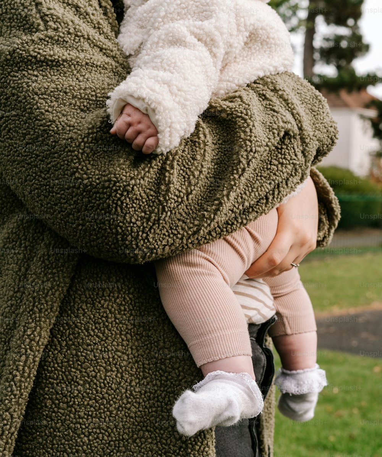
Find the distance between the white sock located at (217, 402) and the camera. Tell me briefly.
85.0 cm, roughly.
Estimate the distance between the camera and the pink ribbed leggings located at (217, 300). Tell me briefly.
91.6 cm or so.
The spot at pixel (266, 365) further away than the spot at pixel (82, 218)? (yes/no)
Yes
